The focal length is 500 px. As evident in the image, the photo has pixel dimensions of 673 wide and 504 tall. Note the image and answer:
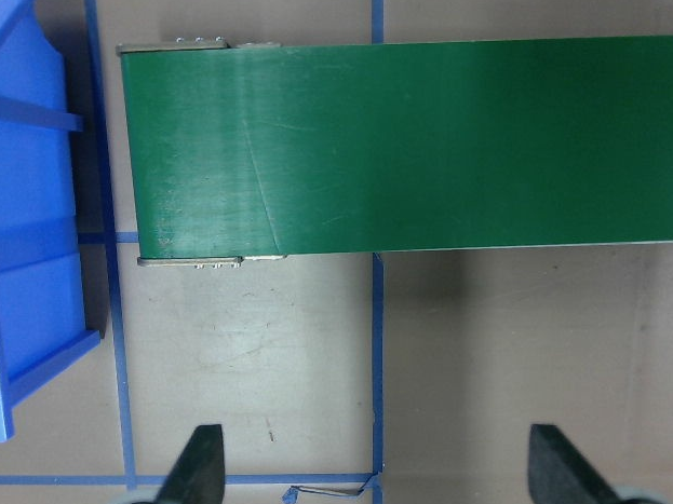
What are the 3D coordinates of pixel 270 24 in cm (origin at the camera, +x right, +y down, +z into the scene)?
(-5.5, -19.2, 42.2)

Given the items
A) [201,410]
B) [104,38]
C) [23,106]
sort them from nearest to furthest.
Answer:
[23,106] → [104,38] → [201,410]

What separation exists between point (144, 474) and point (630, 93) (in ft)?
1.76

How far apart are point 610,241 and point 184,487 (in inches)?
14.29

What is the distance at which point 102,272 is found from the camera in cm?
45.7

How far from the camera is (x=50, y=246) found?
40.3cm

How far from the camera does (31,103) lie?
373mm

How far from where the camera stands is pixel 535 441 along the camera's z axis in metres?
0.14

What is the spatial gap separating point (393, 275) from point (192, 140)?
8.14 inches

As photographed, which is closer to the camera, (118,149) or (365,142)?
(365,142)

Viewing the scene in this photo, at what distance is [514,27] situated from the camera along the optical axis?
16.57 inches

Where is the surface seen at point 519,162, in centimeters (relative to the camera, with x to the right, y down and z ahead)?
(13.5, -6.7, 37.0)

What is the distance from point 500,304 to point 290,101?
260mm

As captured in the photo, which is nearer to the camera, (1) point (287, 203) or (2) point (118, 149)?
(1) point (287, 203)

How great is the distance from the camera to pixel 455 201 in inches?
14.74

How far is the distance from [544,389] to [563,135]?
9.47 inches

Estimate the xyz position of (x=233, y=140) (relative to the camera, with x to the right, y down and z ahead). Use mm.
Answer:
(-76, -82, 370)

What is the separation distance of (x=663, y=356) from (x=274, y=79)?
1.405 ft

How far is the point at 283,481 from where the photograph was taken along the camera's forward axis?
0.49 metres

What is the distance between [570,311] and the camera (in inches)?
18.04

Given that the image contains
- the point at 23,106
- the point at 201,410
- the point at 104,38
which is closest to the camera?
the point at 23,106

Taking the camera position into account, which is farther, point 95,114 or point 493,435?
point 493,435

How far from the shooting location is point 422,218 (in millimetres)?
376
